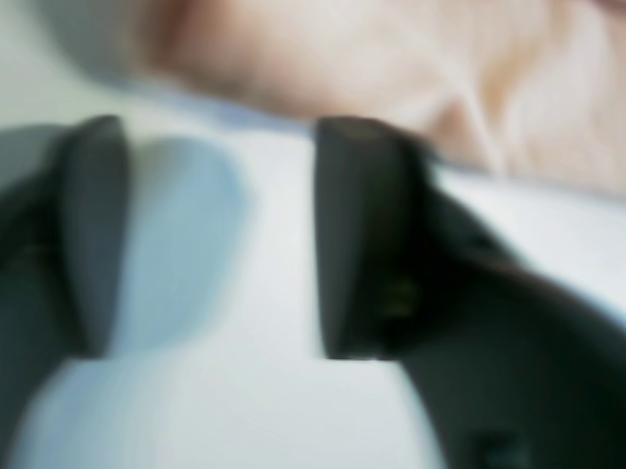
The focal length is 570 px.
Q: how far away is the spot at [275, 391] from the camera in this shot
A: 0.135 m
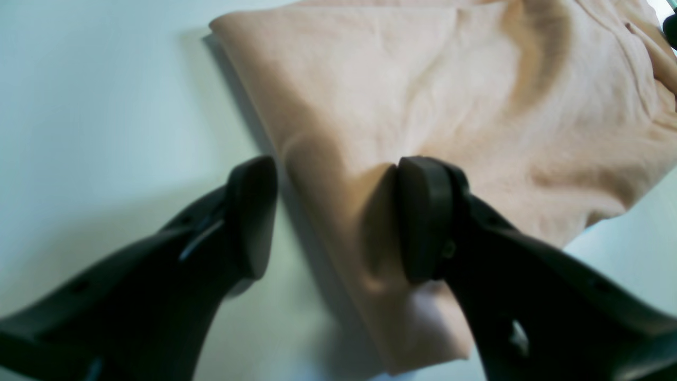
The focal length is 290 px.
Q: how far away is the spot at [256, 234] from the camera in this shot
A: 0.090 m
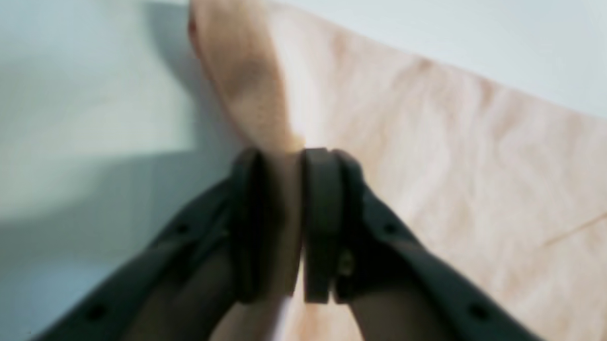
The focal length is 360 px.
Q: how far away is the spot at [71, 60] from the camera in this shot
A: 0.107 m
